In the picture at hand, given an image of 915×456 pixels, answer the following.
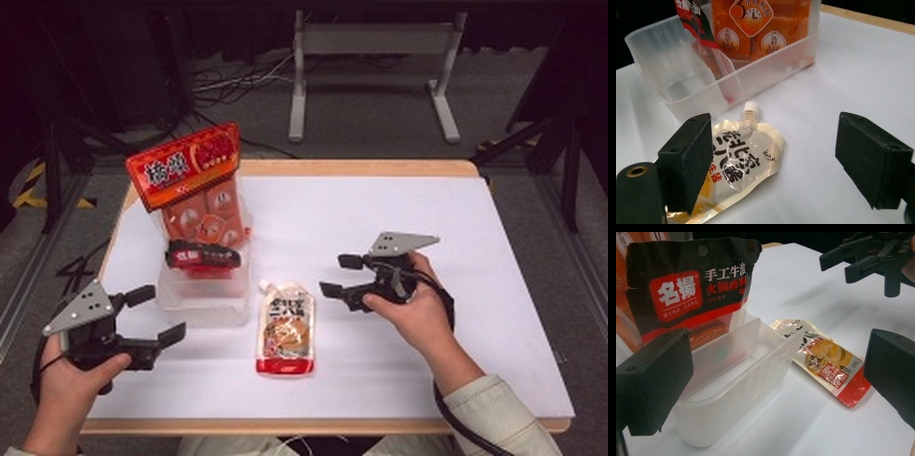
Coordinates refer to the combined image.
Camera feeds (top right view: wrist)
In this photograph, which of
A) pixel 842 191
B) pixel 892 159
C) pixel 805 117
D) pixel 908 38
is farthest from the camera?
pixel 908 38

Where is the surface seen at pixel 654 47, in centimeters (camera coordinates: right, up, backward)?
(-16.2, 9.4, -28.5)

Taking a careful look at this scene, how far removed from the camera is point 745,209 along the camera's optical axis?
6.58 inches

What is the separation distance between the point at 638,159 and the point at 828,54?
0.299 meters

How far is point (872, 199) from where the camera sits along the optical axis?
0.073 m

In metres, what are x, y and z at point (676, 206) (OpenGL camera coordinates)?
(-0.030, -0.032, -0.066)

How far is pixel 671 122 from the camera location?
0.261m

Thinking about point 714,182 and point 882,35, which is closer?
point 714,182

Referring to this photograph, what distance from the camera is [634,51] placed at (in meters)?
0.232

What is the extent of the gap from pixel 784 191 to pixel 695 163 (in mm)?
120

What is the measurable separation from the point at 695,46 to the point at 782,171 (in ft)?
0.610

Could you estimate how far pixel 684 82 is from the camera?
1.054 feet

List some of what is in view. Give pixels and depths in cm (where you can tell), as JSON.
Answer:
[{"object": "upright orange snack bag", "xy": [766, 25], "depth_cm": 27.5}, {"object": "spouted sauce pouch", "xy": [740, 162], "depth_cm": 18.7}, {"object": "clear plastic bin", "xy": [700, 70]}]

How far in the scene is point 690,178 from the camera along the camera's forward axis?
6.9 cm

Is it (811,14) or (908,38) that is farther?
(908,38)

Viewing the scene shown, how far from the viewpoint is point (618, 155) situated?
0.234 metres

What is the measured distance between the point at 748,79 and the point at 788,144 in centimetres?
9.2

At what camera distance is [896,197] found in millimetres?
70
